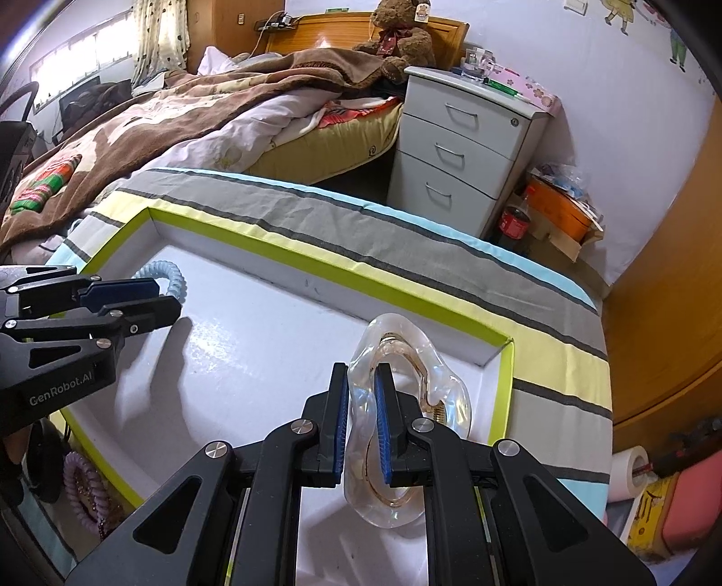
Prompt: What's the distance to the surface at [377, 80] from the camera position? In cm, please. Format: JSON
Response: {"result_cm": 73.0}

Prompt: What's the distance to the bed at [181, 117] from the camera position? In cm, please. Format: JSON
Response: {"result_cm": 56.4}

Prompt: What's the distance to the surface at [497, 358] from the camera position? In cm, please. Format: JSON
Response: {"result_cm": 13.7}

